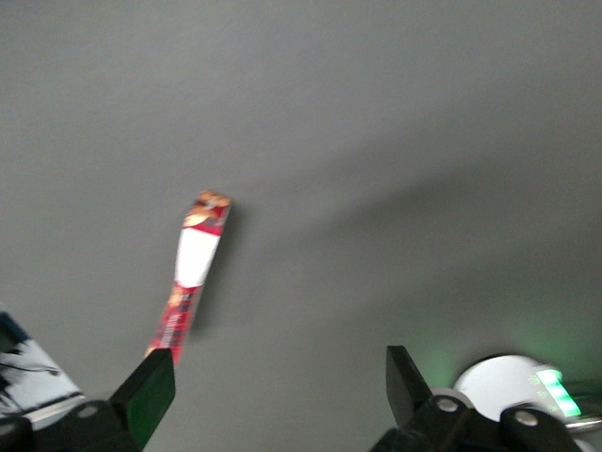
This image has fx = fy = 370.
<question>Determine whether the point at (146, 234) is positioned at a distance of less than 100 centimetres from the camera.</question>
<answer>yep</answer>
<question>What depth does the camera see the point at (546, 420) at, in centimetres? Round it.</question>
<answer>I'd say 9 centimetres.</answer>
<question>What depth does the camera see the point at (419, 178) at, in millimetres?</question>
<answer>493 millimetres from the camera.</answer>
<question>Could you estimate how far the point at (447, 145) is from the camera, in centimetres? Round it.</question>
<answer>48 centimetres, roughly.</answer>
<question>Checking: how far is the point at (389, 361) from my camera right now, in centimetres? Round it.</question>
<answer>Depth: 14 centimetres.</answer>
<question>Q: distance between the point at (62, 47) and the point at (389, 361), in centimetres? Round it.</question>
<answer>About 51 centimetres, straight-line.</answer>
